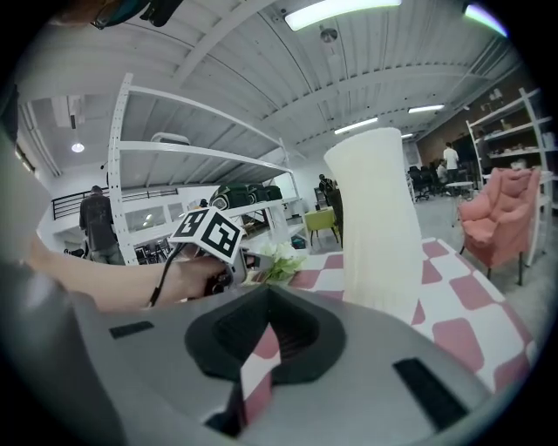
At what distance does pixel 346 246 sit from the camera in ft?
0.406

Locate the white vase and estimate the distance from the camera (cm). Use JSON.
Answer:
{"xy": [376, 234], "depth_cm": 9.2}

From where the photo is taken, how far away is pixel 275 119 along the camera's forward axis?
2.403 m

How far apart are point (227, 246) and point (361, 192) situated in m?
0.174

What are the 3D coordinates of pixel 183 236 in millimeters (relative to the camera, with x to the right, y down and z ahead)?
(-119, 18, 158)

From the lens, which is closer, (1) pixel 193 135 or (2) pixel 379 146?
(2) pixel 379 146

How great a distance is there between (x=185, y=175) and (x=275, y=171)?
3.553ft

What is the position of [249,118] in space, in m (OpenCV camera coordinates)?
(-0.456, -2.127, 2.263)

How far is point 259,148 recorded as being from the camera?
176.0cm

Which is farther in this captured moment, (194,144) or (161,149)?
(194,144)

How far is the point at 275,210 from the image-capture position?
226.8 centimetres

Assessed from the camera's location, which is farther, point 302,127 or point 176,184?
point 302,127

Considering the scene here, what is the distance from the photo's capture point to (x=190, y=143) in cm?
110.5

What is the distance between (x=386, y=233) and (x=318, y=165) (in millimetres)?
5453

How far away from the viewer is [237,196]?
1083mm

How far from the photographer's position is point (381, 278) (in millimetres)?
90

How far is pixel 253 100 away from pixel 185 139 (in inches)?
73.00

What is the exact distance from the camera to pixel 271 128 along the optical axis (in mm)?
2851
